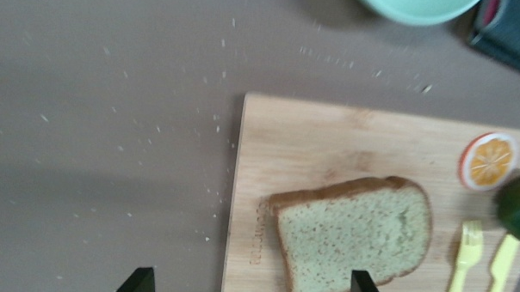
Question: Placing a thin print of this photo face up on a lightbox and looking down, which side would the orange slice at column 487, row 159 appear on: left or right?
A: left
B: right
Answer: B

Question: The orange slice at column 487, row 159 would vanish from the frame earliest under a pan in which direction, right or left?
A: left
B: right
Answer: A

Question: To approach the yellow fork at column 458, row 272 from its side facing away from the gripper, should you come in from the left or right, in the camera's view?
A: left
B: right
Answer: B

